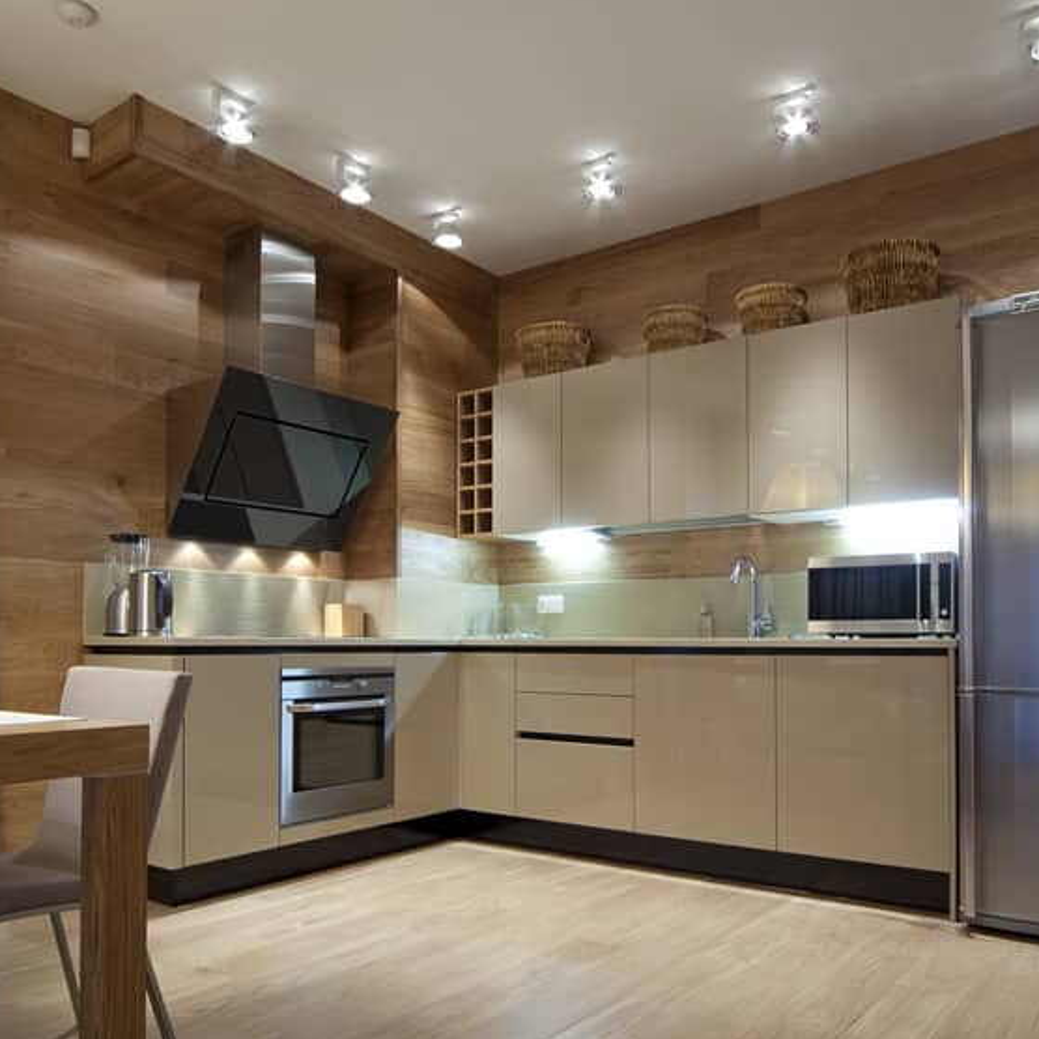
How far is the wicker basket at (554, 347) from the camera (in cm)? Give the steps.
Opposite edges: (514, 347), (593, 347)
True size ≈ 36.5 cm
Size in pixels = 593 - 514 = 79 px
Focal length ≈ 1040 px
Depth = focal length · true size / size in pixels = 1040 · 36.5 / 79 = 480.5 cm
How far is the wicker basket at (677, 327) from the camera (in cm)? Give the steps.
Opposite edges: (641, 331), (709, 319)
True size ≈ 29.3 cm
Size in pixels = √((709 - 641)² + (331 - 319)²) = 69 px
Depth = focal length · true size / size in pixels = 1040 · 29.3 / 69 = 441.6 cm
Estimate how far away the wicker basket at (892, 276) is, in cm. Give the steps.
Opposite edges: (843, 282), (941, 263)
True size ≈ 36.6 cm
Size in pixels = √((941 - 843)² + (282 - 263)²) = 100 px
Depth = focal length · true size / size in pixels = 1040 · 36.6 / 100 = 380.6 cm
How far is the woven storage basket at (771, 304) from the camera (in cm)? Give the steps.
Opposite edges: (735, 307), (807, 307)
True size ≈ 28.8 cm
Size in pixels = 807 - 735 = 72 px
Depth = focal length · true size / size in pixels = 1040 · 28.8 / 72 = 416.0 cm
